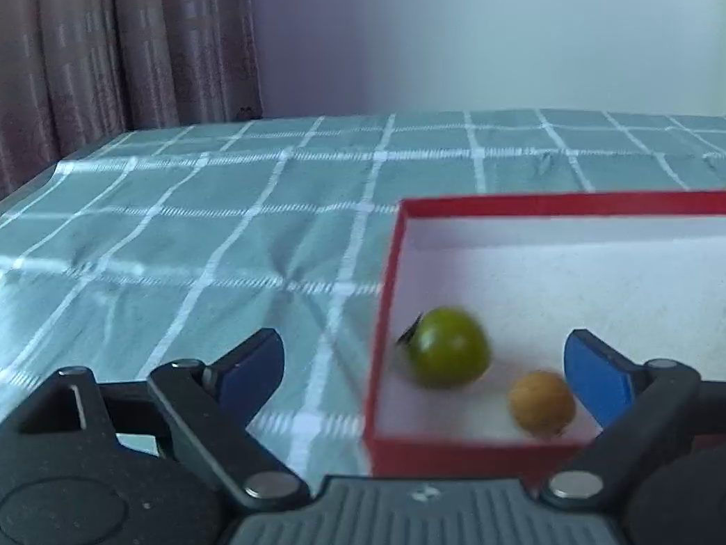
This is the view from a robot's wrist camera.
**Is the green fruit located at x=445, y=342 skinnier than 2 centimeters? Answer yes or no.**
No

**Pick the green fruit located at x=445, y=342 as your reference: is the green checked cloth located at x=159, y=245 to the left or to the right in the frame?**
Left

**Which way, closer to the camera or farther from it, must the green fruit located at x=445, y=342 be carried to arrive at the green checked cloth located at x=159, y=245?**
Farther

**Relative to the photo, should the green checked cloth located at x=159, y=245 be pushed down or up so it arrives at the green fruit located at x=445, y=342?**
Down

